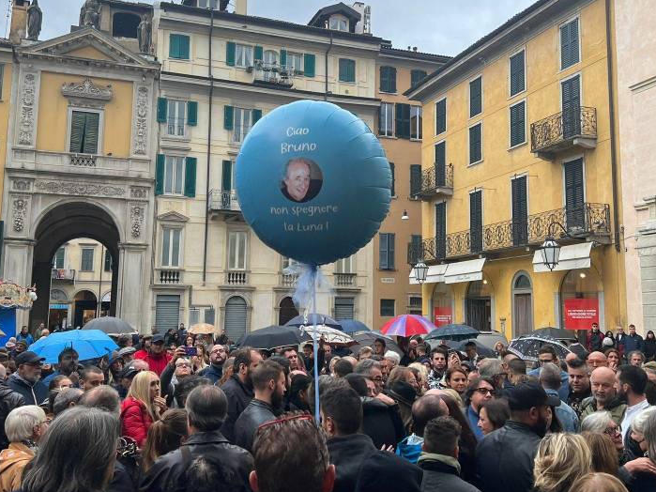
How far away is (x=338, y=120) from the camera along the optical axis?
6098 mm

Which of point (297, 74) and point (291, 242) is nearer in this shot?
point (291, 242)

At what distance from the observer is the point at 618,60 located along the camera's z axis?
66.0 feet

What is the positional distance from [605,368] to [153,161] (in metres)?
27.7

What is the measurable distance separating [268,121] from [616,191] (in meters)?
16.9

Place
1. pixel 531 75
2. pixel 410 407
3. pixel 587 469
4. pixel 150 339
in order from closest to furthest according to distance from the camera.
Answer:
pixel 587 469, pixel 410 407, pixel 150 339, pixel 531 75

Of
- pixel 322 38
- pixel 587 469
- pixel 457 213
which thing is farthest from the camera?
pixel 322 38

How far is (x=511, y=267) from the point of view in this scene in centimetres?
2523

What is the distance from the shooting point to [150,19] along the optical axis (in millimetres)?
32114

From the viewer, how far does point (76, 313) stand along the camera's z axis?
53322 millimetres

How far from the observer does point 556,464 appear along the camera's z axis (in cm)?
323

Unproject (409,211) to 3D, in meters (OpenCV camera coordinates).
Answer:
(4.33, -1.83, 35.45)

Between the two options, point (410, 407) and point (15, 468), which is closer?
point (15, 468)

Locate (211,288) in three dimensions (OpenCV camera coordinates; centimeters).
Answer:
(-537, 195, 3104)

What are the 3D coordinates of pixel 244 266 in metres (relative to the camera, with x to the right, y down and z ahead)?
(-3.96, 0.94, 31.87)

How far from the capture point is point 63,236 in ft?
112

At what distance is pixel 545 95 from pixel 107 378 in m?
19.2

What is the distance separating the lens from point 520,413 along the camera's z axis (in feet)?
13.3

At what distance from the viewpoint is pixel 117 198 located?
30.0 meters

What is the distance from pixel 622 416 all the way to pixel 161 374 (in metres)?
5.52

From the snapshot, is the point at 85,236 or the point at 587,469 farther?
the point at 85,236

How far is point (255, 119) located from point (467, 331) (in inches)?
811

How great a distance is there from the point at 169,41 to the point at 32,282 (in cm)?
1301
